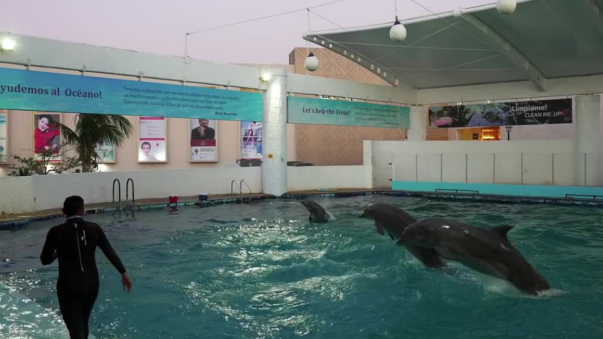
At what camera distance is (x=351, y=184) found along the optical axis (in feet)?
64.7

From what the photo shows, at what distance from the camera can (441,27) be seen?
15497 millimetres

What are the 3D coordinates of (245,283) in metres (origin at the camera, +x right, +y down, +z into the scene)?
(-0.75, 1.51, 6.74)

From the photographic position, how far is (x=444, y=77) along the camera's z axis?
20.1 meters

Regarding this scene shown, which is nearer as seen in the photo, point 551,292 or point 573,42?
point 551,292

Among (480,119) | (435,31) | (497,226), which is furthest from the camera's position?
(480,119)

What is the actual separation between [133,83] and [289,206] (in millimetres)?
5758

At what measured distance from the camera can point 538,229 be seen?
10769 millimetres

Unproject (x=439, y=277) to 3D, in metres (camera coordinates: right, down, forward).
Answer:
(1.84, 1.44, 6.71)

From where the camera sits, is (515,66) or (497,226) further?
(515,66)

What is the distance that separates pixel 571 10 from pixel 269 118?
9683mm

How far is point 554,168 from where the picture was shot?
18.0m

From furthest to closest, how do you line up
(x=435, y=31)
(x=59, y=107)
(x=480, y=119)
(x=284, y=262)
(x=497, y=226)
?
(x=480, y=119), (x=435, y=31), (x=59, y=107), (x=284, y=262), (x=497, y=226)

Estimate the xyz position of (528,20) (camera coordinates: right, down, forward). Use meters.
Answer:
(6.42, -4.22, 14.11)

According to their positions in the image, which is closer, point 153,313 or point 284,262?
point 153,313

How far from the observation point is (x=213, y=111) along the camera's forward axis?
53.6 ft

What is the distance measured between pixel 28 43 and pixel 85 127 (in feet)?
11.3

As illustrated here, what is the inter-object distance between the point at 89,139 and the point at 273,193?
6200 millimetres

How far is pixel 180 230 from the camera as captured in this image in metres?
11.0

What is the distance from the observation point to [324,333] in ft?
16.2

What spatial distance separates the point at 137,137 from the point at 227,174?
8.37 metres

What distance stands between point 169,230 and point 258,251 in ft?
10.4

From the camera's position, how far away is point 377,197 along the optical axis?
18.0 metres
